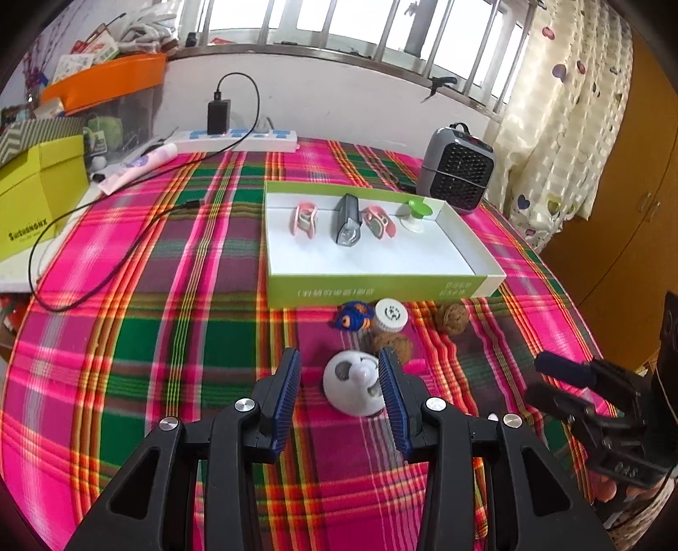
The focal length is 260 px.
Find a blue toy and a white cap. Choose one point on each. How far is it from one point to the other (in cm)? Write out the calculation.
Blue toy: pixel (356, 314), depth ~ 18.4 cm
White cap: pixel (392, 316), depth ~ 19.0 cm
Offset across the image ~ 2.7 cm
Depth offset = 19.0 - 18.4 = 0.6 cm
Total distance = sqrt(offset across the image**2 + depth offset**2) = sqrt(2.7**2 + 0.6**2) = 2.8 cm
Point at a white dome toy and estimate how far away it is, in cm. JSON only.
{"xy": [351, 387], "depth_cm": 14.7}
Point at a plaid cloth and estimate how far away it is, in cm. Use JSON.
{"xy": [182, 333], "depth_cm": 16.1}
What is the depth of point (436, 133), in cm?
31.3
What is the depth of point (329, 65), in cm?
43.6
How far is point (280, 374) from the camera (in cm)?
9.6
